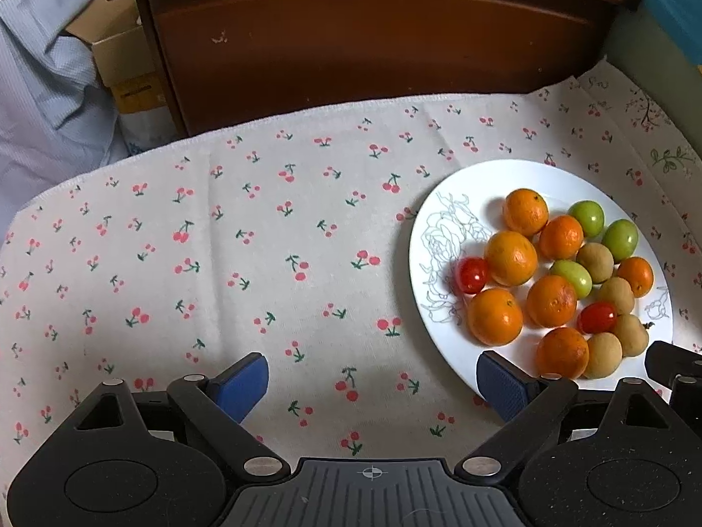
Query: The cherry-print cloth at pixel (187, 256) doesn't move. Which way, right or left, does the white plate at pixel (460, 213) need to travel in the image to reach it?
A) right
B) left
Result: B
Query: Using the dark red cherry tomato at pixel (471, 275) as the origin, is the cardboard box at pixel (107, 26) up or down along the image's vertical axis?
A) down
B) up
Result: B
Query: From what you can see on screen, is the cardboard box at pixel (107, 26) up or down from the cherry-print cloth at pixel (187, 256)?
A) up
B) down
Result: A
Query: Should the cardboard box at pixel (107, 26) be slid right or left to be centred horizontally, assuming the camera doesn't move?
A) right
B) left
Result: A
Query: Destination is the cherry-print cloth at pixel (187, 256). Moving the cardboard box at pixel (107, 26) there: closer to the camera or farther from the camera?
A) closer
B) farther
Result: A
